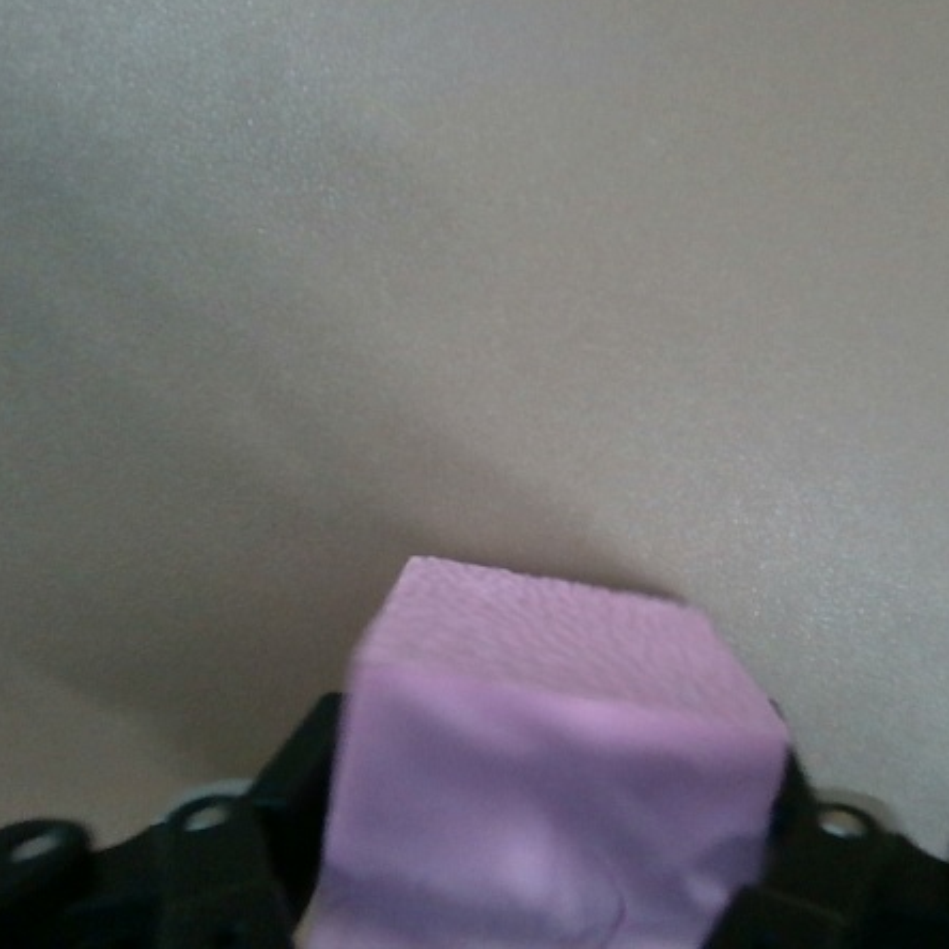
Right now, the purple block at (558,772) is 0.058 metres from the gripper tips.
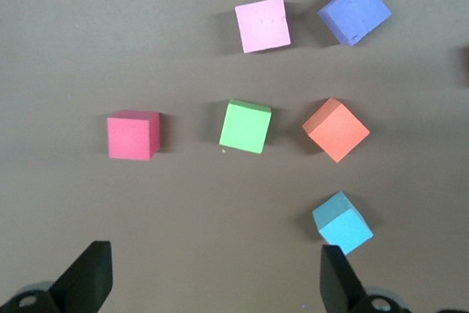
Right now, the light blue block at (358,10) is 0.392 metres from the gripper tips.
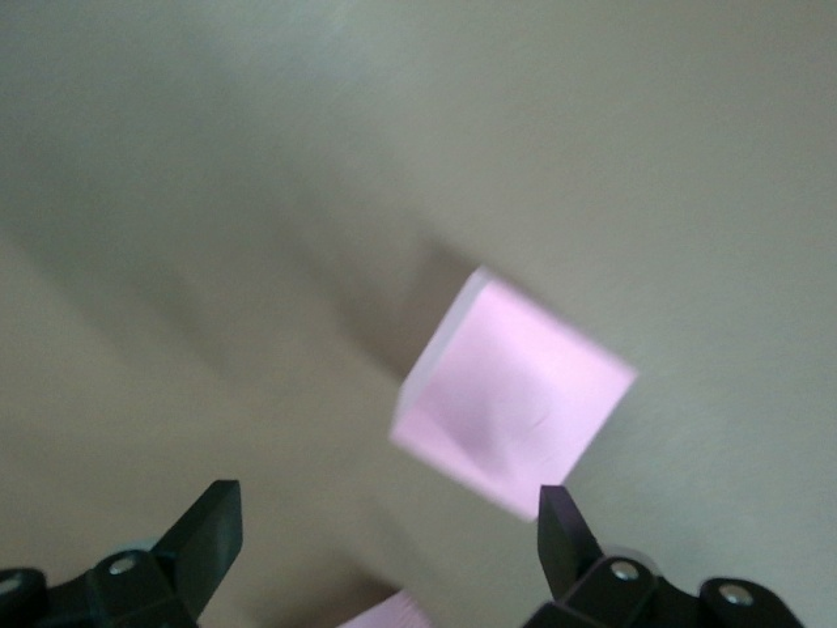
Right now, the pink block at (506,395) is 0.054 metres from the gripper tips.
